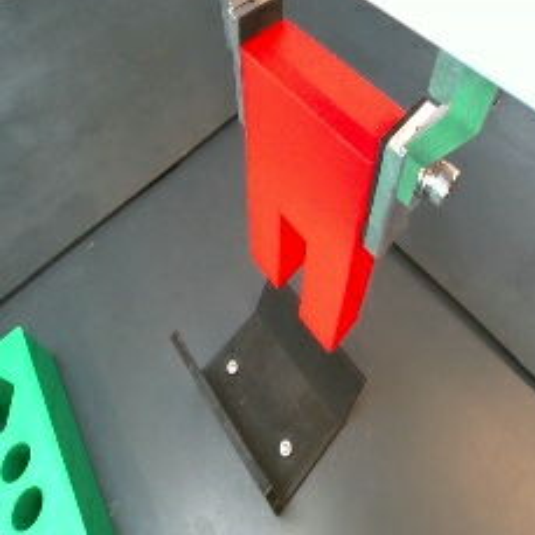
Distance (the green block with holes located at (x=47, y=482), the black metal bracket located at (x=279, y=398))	183mm
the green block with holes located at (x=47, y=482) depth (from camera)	271mm
